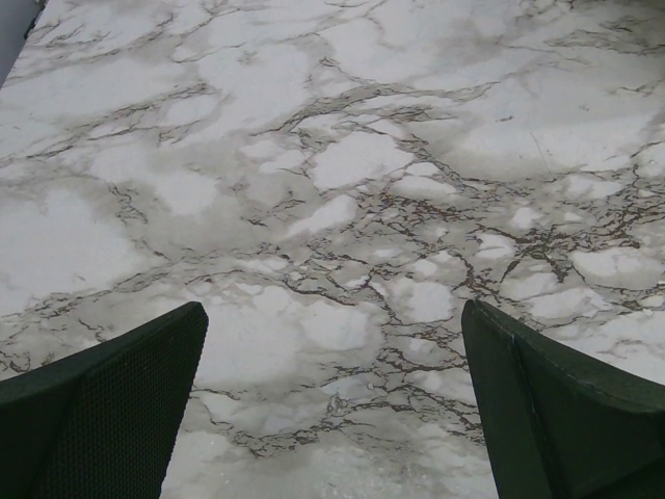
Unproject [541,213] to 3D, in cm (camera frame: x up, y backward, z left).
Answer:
(1.8, -22.5, -10.7)

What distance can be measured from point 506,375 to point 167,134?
10.39 inches

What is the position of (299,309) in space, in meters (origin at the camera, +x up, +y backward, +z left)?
(-0.029, -0.217, 0.015)

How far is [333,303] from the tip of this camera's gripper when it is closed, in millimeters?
68

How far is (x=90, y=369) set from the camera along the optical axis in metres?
0.091

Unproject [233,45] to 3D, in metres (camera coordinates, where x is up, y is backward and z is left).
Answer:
(0.153, -0.342, 0.074)

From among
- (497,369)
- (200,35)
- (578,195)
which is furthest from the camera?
(200,35)

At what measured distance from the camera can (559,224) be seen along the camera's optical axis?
0.221 metres

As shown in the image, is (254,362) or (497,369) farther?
(254,362)

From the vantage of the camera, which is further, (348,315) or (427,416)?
(348,315)

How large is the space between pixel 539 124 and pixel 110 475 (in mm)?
263

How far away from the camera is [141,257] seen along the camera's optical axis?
0.812ft

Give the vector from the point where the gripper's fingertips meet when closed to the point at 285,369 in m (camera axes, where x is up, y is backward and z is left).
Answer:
(-0.033, -0.053, 0.021)

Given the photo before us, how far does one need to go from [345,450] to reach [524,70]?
251mm

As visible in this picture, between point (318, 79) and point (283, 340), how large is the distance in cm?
18.5

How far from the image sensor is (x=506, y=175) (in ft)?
0.792

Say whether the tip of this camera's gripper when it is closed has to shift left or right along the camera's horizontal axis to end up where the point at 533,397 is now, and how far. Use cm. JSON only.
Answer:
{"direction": "right", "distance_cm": 4.3}

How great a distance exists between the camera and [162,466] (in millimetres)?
118

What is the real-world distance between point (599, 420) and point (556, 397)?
1.4cm

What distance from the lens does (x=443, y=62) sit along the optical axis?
29.8 centimetres

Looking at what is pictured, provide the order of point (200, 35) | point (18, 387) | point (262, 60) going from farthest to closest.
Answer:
point (200, 35), point (262, 60), point (18, 387)

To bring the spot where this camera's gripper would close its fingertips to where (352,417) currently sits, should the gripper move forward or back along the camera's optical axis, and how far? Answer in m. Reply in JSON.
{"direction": "forward", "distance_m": 0.038}

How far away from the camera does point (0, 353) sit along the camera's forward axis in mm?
228

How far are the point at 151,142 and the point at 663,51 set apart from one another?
1.092ft

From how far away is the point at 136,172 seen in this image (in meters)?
0.283

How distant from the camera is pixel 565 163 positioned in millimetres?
240

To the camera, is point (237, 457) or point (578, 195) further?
point (578, 195)
